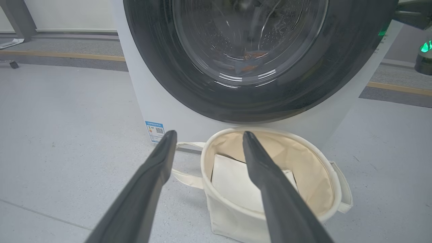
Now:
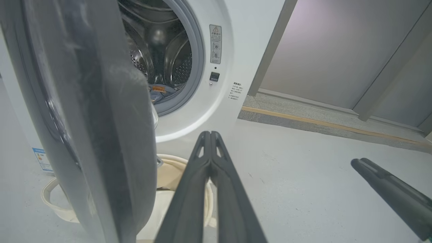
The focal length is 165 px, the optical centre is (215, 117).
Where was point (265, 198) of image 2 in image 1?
[381, 188]
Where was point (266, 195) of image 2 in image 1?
[382, 184]
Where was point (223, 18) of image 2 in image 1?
out of view
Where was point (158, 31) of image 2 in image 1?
out of view
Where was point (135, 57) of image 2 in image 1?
[223, 29]
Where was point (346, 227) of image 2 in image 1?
out of view
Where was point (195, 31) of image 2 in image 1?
out of view
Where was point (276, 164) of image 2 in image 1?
[390, 149]
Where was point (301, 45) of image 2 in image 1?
out of view
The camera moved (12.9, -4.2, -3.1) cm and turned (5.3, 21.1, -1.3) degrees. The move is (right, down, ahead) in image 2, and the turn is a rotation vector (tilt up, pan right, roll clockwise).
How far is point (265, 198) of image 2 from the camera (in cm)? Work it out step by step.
In image 1: (381, 188)
Lens distortion: too large to triangulate
Estimated depth ≈ 75.1 cm
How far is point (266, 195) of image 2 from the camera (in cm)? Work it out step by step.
In image 1: (382, 184)
Lens distortion: too large to triangulate
Estimated depth ≈ 76.8 cm
